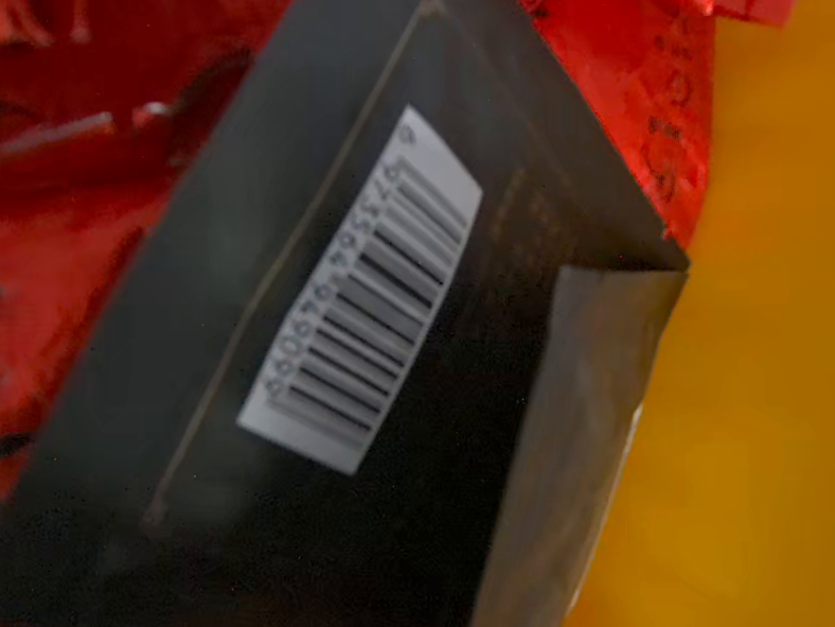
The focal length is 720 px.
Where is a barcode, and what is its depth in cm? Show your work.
Position in the image: (344, 349)
Edges: (292, 449), (450, 149)
Size in pixels = √((450 − 292)² + (449 − 149)²) = 339 px
Real size ≈ 3.5 cm
Depth = focal length × real size / size in pixels = 720 × 3.5 / 339 = 7.4 cm
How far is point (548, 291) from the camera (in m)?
0.099
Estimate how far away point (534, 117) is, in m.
0.091
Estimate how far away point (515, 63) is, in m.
0.086
